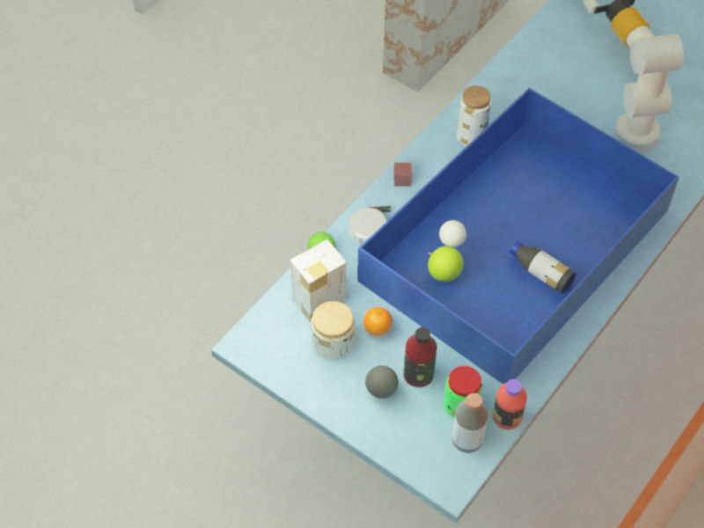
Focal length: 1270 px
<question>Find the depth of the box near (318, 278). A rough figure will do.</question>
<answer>The box near (318, 278) sits about 8ft away.</answer>
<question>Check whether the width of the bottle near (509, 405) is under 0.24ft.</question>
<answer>yes</answer>
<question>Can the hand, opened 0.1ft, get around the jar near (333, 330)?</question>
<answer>no</answer>
